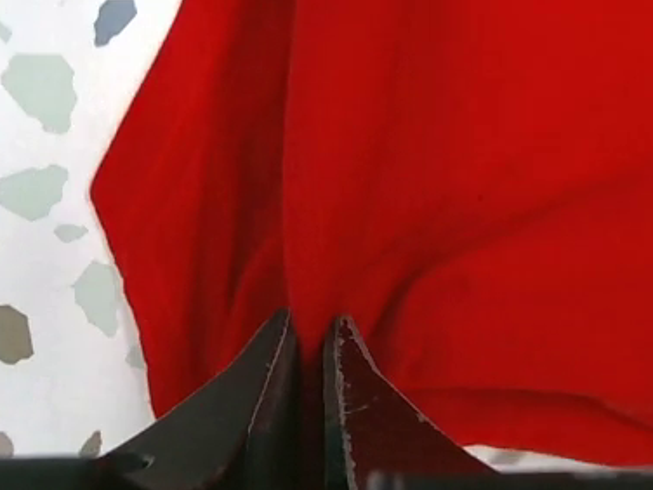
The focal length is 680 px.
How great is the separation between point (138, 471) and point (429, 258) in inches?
4.73

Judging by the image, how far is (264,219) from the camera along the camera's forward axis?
17.3 cm

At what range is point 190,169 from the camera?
18.1cm

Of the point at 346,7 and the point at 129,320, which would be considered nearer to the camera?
the point at 346,7

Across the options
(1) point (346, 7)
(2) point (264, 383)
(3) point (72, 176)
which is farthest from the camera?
(3) point (72, 176)

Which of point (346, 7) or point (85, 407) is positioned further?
point (85, 407)

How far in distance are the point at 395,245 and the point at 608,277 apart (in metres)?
0.068

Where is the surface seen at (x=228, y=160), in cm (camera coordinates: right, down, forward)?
(-2.5, -2.2, 17.6)

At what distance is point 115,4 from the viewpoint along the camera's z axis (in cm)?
18.9

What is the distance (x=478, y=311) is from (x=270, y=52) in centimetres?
8.8

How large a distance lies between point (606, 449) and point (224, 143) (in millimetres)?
146

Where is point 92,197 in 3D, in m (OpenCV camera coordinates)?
(-0.065, -0.013, 0.189)

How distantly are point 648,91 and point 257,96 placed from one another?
115 millimetres

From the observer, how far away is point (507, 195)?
18.2 cm

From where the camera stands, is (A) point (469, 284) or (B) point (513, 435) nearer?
(A) point (469, 284)

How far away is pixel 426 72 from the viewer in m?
0.179

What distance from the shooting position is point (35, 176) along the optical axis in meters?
0.188

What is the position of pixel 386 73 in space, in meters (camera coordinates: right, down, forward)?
(0.016, -0.044, 0.174)

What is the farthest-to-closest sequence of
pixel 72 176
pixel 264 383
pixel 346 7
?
pixel 72 176
pixel 346 7
pixel 264 383

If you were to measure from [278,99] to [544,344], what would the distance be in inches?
3.92

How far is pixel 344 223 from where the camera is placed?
6.58 inches

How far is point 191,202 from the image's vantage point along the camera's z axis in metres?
0.181

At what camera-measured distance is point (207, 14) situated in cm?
18.5
